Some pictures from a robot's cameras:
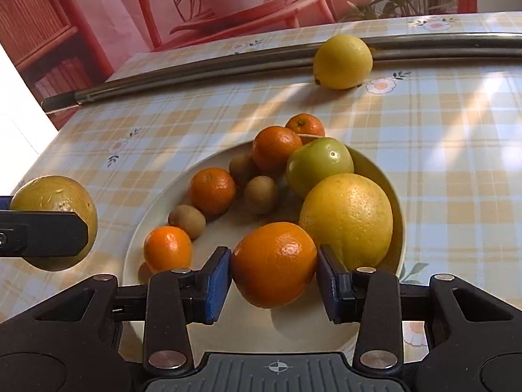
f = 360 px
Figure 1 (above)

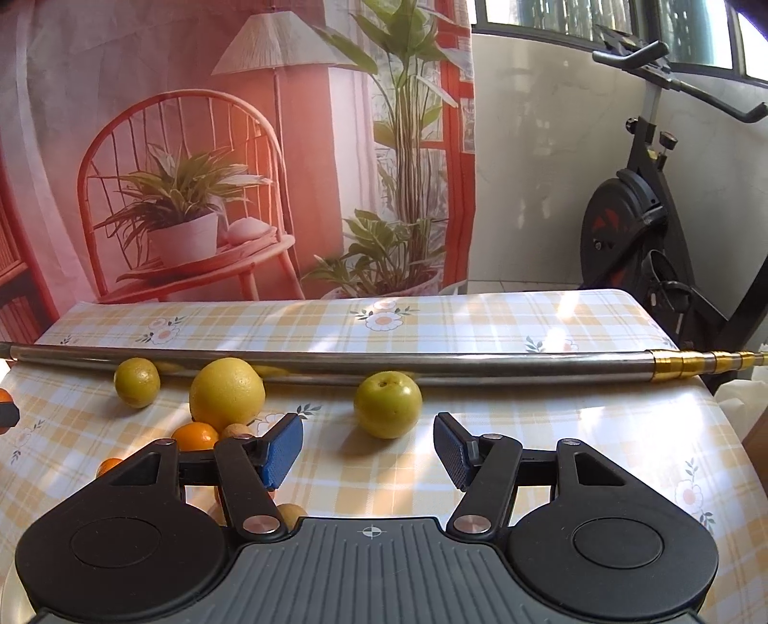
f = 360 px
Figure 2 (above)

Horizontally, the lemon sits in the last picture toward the left.
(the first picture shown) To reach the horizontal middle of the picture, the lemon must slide left.
